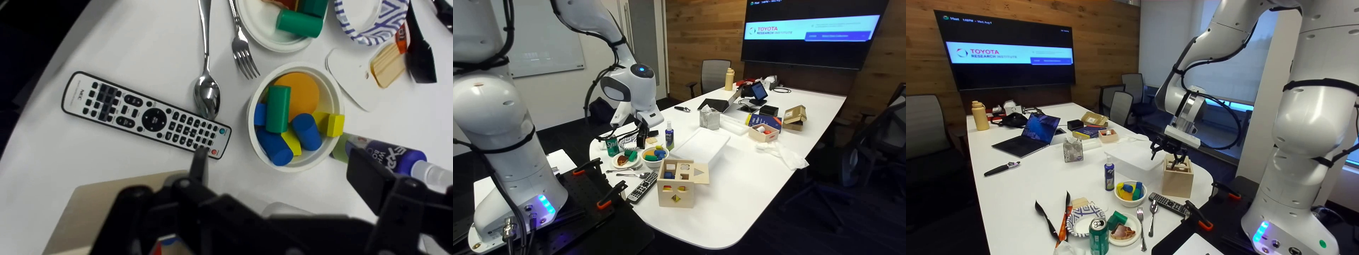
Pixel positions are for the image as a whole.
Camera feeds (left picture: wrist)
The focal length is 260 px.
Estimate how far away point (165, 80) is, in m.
0.345
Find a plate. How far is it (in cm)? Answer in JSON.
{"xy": [259, 33], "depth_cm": 36.7}
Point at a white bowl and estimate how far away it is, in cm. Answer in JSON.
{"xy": [334, 95], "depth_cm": 37.6}
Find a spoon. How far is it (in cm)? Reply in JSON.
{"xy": [208, 92], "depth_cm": 34.3}
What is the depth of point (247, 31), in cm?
37.0
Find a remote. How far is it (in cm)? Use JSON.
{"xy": [146, 115], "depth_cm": 32.5}
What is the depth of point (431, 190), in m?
0.115
